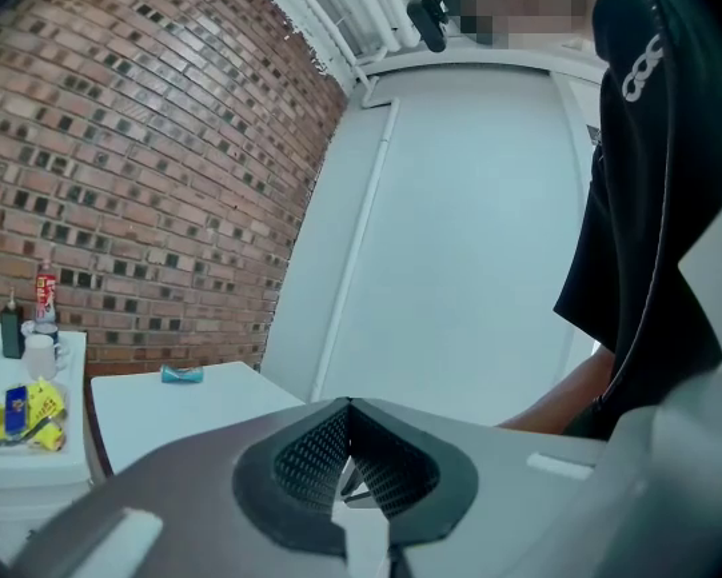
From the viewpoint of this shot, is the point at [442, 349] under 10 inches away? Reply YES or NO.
NO

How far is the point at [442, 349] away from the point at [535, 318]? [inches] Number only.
14.0

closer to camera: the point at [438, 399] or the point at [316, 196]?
point at [438, 399]

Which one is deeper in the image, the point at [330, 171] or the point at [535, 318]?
point at [330, 171]

